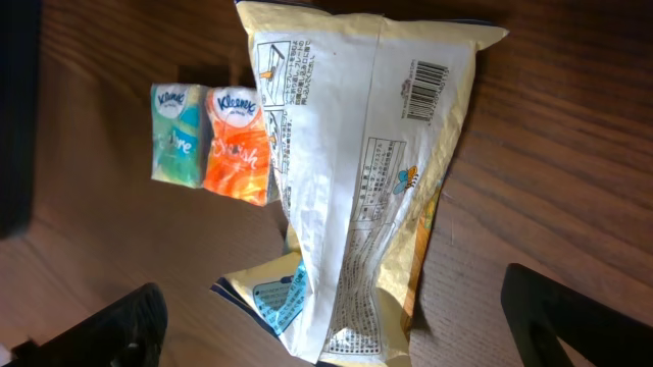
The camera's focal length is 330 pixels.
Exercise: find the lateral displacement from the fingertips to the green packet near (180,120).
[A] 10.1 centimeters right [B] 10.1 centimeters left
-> [B] 10.1 centimeters left
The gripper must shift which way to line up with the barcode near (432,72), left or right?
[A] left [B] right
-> [B] right
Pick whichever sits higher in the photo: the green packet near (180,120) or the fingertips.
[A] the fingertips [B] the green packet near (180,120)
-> [B] the green packet near (180,120)
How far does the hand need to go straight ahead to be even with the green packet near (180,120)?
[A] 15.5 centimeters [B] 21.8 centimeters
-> [A] 15.5 centimeters
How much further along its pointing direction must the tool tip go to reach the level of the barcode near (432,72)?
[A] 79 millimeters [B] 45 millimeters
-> [A] 79 millimeters
